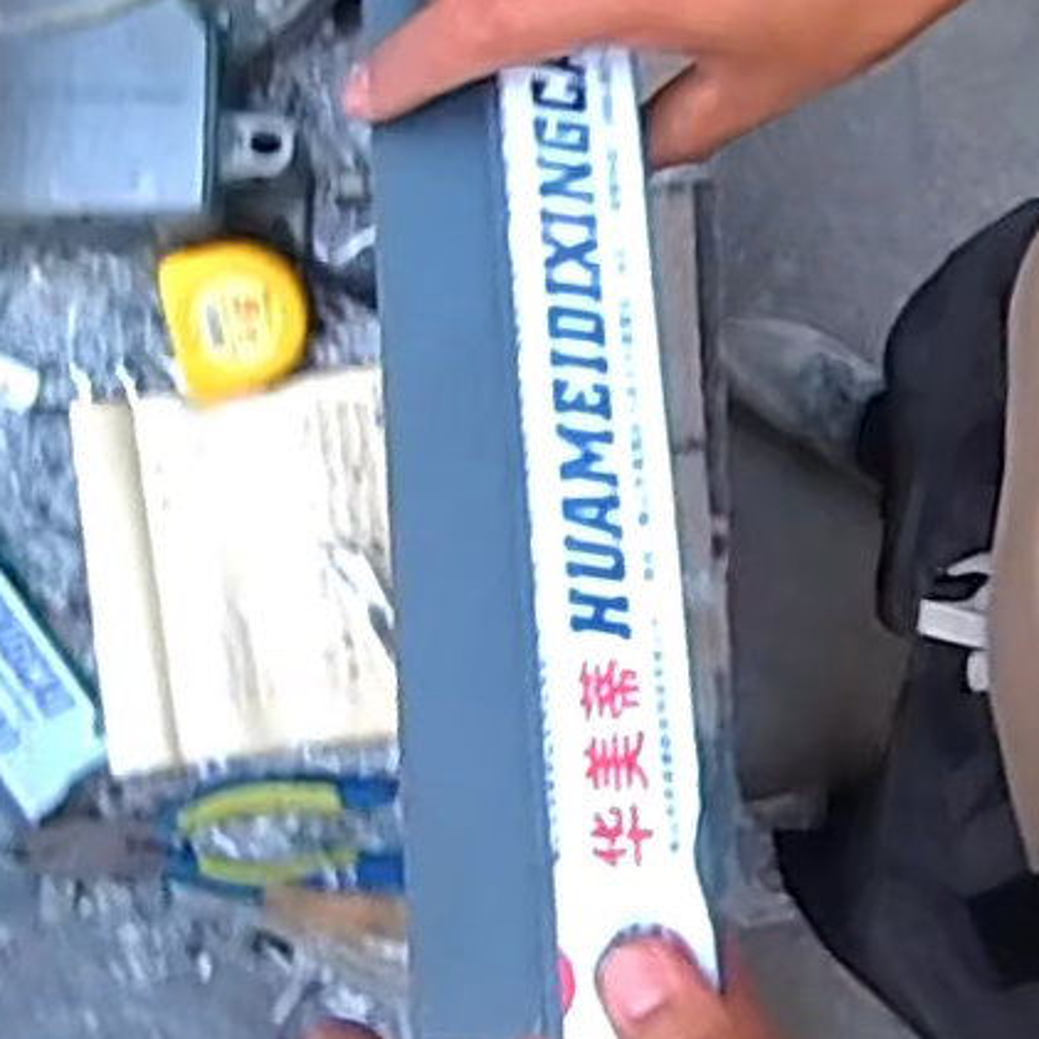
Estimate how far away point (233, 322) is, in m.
0.714
